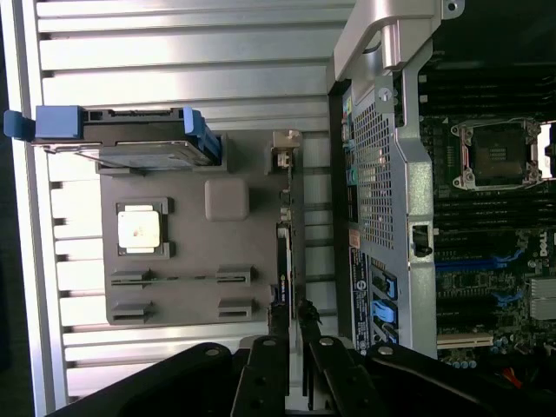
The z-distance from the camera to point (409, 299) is 214 mm.
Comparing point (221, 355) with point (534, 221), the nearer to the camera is point (221, 355).
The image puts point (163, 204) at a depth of 358 mm.
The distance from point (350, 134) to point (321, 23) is 135 mm.
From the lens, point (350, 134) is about 339 mm away.
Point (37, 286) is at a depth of 373 mm.
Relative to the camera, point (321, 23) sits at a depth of 371 mm.
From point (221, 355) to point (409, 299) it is 154 mm.
